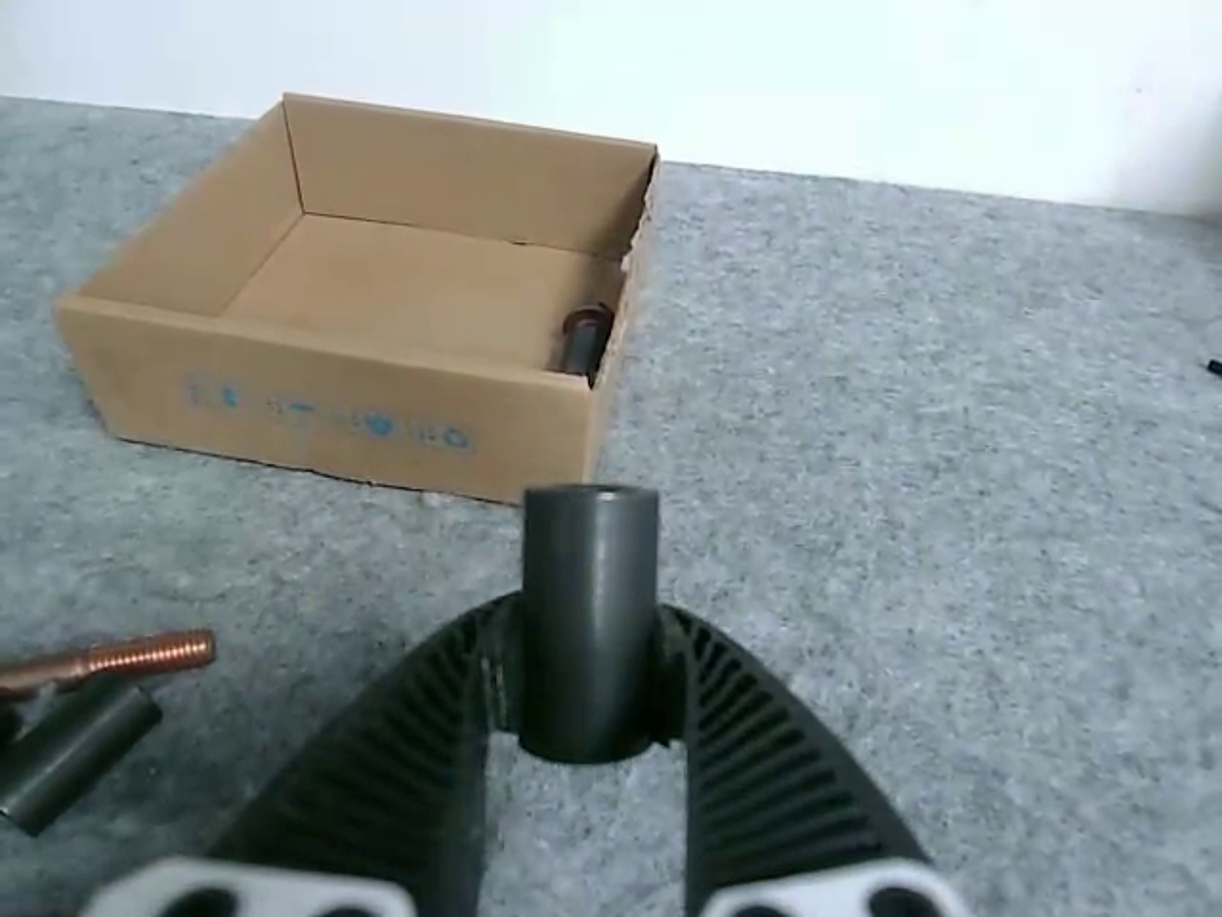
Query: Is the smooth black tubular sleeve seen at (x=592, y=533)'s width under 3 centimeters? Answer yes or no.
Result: yes
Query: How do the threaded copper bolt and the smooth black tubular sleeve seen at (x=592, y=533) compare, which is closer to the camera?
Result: The smooth black tubular sleeve is nearer.
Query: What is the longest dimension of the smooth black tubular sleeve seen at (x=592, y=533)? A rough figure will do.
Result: Roughly 4 centimeters at its longest.
